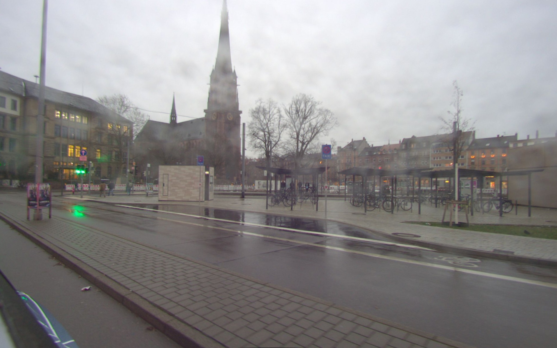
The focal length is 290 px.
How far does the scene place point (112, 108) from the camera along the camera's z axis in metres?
65.6

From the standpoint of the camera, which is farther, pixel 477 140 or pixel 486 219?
pixel 486 219

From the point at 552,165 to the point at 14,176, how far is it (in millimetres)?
82986

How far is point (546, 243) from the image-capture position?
25.3ft

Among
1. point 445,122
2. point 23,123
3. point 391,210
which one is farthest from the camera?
point 23,123

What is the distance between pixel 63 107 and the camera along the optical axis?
70.4 metres

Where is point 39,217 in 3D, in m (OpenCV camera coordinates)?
(-8.15, 1.52, 10.05)

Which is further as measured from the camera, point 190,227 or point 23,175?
point 23,175

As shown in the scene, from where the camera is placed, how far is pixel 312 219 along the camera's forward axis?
12.6 metres

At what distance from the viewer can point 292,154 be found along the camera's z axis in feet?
205

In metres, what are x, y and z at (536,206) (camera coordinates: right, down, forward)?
(19.84, 2.44, 21.87)

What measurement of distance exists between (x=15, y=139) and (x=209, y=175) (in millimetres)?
63450

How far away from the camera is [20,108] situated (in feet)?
207

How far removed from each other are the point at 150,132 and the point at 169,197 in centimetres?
4921

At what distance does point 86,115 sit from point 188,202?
234 feet

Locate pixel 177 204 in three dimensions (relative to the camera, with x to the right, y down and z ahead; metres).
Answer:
(-7.61, 2.37, 22.84)

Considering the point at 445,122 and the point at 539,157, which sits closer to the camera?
the point at 445,122

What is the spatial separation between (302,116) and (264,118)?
899 centimetres

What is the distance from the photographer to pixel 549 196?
20.4m

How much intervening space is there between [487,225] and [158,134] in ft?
243

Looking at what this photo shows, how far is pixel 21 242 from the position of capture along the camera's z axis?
23.1 ft

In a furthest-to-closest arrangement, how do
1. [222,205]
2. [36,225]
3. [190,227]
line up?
[190,227] > [222,205] > [36,225]

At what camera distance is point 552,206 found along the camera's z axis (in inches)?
792
